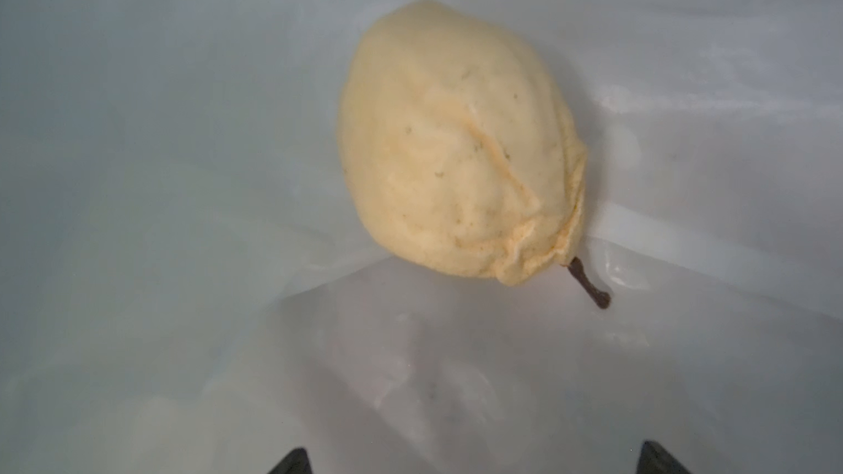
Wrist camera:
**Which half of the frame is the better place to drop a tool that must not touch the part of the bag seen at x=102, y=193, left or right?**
Right.

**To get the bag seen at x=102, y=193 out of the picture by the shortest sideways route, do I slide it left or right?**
Left.

